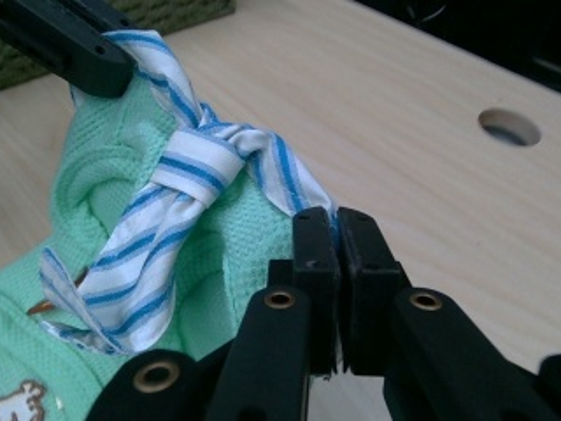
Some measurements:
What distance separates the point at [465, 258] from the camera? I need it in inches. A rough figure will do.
9 inches from the camera.
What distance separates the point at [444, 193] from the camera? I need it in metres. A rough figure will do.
About 0.25 metres from the camera.
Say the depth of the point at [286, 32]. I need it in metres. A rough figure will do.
Maybe 0.39 metres.
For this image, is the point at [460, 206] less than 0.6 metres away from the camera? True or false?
True.
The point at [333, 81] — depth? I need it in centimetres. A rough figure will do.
Approximately 33 centimetres.
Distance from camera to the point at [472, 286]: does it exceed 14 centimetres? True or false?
True.
